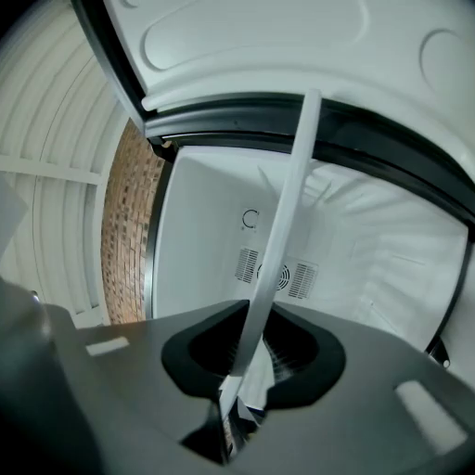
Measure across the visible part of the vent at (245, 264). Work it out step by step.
Actual size ≈ 8.4 cm
Opposite edges: (242, 280), (249, 249)
Size in the image = √((249 − 242)² + (280 − 249)²) = 32 px
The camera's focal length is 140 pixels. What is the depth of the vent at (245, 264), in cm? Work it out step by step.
Distance from the camera = focal length × actual size / size in the image = 140 × 8.4 / 32 = 36.8 cm
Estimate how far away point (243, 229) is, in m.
0.348
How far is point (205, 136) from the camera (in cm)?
11.1
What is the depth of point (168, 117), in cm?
8.8
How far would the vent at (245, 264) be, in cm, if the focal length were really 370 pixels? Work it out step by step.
Distance from the camera = focal length × actual size / size in the image = 370 × 8.4 / 32 = 97.1 cm
